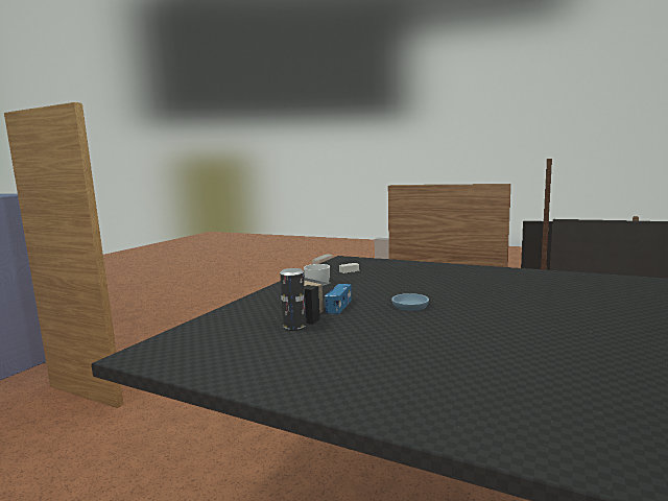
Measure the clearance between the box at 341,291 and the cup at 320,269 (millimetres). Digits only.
135
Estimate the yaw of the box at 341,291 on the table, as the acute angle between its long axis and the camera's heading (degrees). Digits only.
18
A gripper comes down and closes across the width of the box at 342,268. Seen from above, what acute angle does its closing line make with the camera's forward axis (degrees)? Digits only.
27
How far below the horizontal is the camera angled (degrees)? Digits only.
11
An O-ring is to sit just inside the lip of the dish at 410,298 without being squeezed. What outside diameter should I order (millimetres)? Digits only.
86
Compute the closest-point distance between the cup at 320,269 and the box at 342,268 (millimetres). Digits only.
116
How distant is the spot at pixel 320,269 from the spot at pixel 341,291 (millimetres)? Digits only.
212
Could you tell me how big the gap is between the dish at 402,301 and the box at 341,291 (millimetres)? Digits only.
114
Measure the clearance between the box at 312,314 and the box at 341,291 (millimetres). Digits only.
47
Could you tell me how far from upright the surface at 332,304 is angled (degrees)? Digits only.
0
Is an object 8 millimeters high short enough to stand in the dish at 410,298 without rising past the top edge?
Yep.
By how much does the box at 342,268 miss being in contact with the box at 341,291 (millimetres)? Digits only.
294
